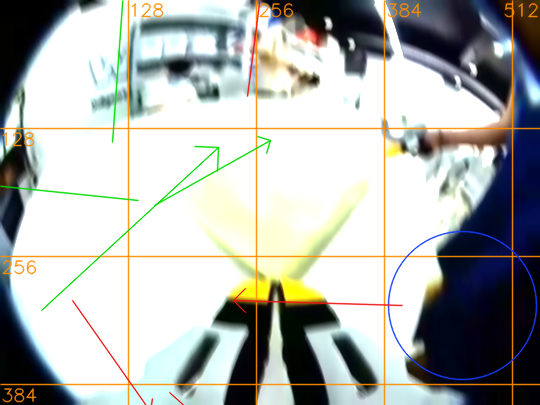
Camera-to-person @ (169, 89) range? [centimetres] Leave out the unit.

119.0

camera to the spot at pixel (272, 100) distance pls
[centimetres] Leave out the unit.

114.0

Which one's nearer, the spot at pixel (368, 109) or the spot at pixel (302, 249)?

spot at pixel (302, 249)

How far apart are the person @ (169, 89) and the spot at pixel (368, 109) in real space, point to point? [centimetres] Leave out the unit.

461.9

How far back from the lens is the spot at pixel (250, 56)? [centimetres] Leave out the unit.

206.3

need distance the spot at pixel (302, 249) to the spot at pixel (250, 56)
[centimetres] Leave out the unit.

300.9

